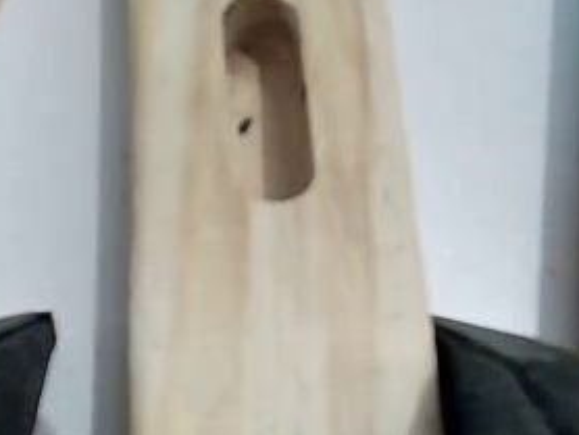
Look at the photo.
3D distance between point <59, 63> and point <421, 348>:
8.8 centimeters
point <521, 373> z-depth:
7.3 centimeters
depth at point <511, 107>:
13.4 centimeters
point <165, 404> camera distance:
7.9 centimeters
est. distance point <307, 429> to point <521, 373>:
2.6 centimeters
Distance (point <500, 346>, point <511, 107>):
6.6 centimeters
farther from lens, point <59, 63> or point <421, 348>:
point <59, 63>
